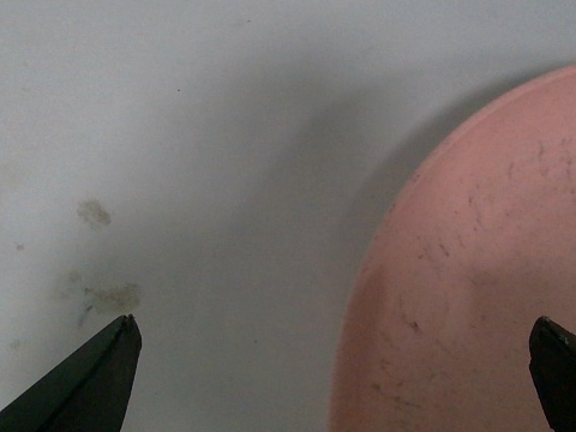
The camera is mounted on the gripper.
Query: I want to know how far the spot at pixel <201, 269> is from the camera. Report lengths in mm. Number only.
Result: 150
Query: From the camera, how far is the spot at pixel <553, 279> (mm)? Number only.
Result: 146
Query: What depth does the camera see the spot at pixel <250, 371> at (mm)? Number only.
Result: 139
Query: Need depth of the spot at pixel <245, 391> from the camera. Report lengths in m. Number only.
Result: 0.137
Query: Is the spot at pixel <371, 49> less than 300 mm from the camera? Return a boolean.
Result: true
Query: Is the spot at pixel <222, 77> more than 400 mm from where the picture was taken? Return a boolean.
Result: false
